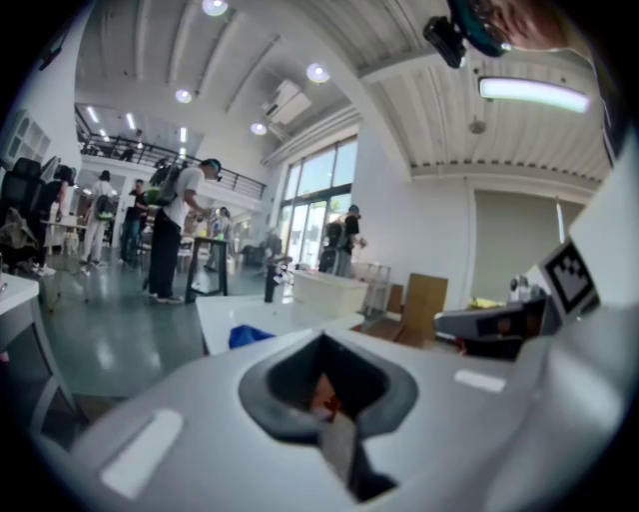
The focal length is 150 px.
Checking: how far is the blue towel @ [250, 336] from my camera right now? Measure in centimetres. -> 31.1 centimetres
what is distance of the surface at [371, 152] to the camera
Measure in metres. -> 2.911 metres
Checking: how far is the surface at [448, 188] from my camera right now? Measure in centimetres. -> 192.6 centimetres
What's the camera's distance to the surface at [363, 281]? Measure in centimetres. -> 230.6 centimetres
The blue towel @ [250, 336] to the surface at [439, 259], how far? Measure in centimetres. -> 264.2 centimetres
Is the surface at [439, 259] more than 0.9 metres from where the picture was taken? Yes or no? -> yes
